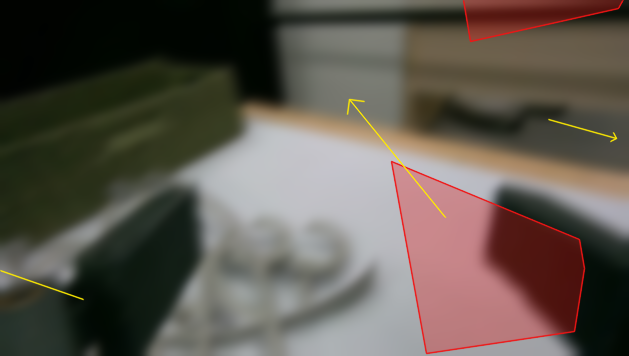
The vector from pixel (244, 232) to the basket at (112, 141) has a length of 23.9 centimeters.
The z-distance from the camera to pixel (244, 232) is 37.7 centimeters.
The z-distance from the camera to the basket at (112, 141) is 44.6 centimeters.
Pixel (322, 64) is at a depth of 170.4 centimeters.
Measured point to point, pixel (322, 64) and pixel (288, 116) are 112.6 centimeters apart.
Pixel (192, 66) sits 128.1 centimeters from the camera.
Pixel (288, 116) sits 68.5 centimeters from the camera.
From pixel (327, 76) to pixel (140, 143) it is 139.2 centimeters.
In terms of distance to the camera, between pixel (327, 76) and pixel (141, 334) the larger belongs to pixel (327, 76).
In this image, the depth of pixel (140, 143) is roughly 46.3 centimeters.
